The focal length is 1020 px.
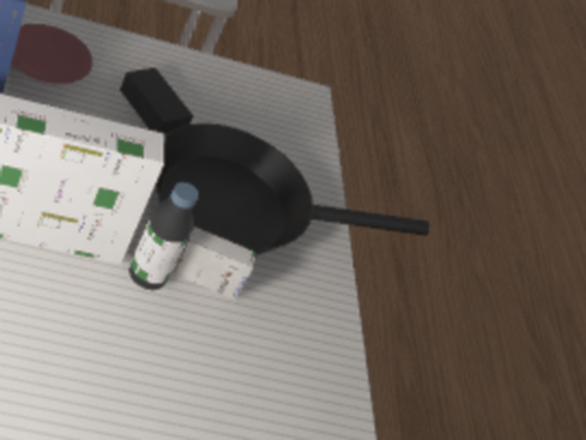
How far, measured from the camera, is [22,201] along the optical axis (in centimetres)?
120.1

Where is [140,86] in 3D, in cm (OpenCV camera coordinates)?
(-23.0, -20.0, 149.7)

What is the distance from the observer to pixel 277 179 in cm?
150.4

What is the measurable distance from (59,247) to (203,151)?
312mm

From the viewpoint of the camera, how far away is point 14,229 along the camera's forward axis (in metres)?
1.235

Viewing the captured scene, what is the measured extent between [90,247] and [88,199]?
0.282 feet

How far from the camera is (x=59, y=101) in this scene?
1460mm

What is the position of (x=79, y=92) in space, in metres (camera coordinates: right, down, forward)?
(-0.321, -0.191, 1.490)

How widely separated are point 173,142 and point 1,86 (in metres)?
0.296

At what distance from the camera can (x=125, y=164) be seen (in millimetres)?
1171

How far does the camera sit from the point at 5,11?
1.147 metres

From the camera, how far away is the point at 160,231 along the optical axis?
3.996ft

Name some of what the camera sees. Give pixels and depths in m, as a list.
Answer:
- pan (253, 190): 1.489 m
- plate (51, 55): 1.516 m
- bottle (164, 238): 1.221 m

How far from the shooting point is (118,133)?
1.178 metres
